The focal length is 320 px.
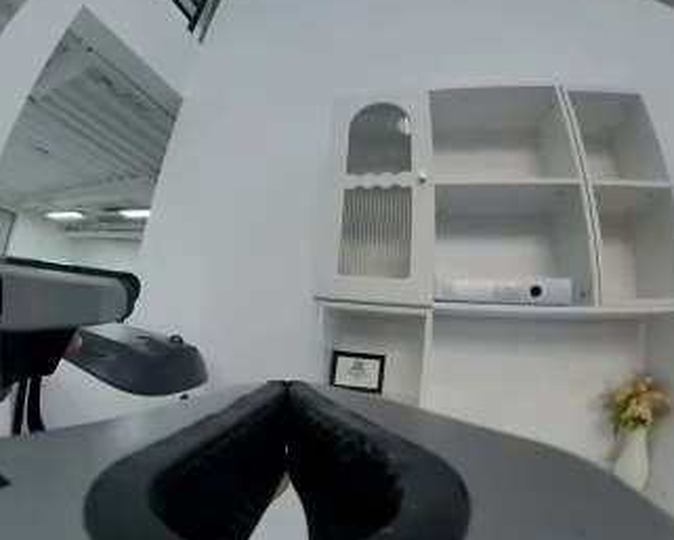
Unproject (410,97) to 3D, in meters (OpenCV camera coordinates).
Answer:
(0.230, -0.505, 0.855)

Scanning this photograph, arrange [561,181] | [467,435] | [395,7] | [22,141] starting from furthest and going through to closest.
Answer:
[22,141] → [395,7] → [561,181] → [467,435]

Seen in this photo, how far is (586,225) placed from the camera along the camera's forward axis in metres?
0.688

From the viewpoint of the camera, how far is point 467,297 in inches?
28.79

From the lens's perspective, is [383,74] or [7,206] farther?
[7,206]

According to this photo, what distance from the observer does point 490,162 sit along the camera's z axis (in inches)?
39.88

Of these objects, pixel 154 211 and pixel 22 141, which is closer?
pixel 154 211

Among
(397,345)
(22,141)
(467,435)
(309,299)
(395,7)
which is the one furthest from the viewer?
(22,141)

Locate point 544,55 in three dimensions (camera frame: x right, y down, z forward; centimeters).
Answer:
(89.7, -84.8, 103.4)

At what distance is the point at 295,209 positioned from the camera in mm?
1170

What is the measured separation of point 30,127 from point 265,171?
2.625 metres

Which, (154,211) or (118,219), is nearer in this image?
(154,211)

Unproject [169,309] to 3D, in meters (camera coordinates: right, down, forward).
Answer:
(-0.700, 0.184, 1.232)

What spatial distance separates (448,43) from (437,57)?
0.106 m

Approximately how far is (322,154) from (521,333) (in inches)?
36.67

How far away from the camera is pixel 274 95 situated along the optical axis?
133.7cm

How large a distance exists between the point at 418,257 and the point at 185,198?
1110mm

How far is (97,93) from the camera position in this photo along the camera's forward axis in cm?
155.0

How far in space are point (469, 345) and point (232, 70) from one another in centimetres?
172.5

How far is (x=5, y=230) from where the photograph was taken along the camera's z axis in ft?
13.446

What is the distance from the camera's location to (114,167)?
102.47 inches

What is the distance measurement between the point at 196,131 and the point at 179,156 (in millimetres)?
160

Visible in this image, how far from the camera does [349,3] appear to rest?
136.9 cm
